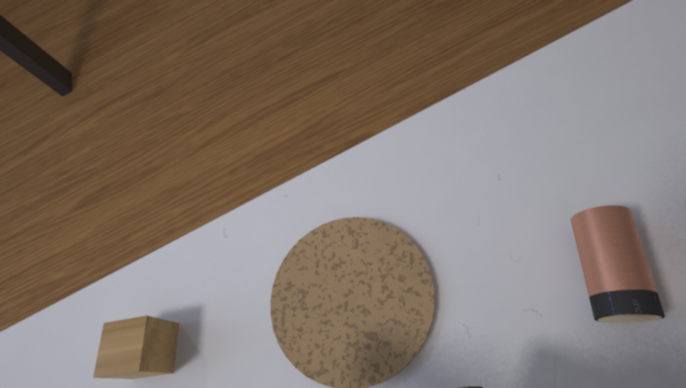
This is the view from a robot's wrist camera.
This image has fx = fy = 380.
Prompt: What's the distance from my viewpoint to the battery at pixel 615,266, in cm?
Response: 17.0 cm

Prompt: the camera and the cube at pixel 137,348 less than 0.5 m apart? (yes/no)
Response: Yes

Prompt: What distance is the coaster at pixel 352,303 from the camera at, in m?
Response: 0.215 m

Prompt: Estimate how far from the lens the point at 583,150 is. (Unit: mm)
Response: 223 mm

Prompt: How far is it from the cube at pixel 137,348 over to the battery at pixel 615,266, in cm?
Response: 24.2 cm

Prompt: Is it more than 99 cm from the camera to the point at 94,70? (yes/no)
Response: Yes

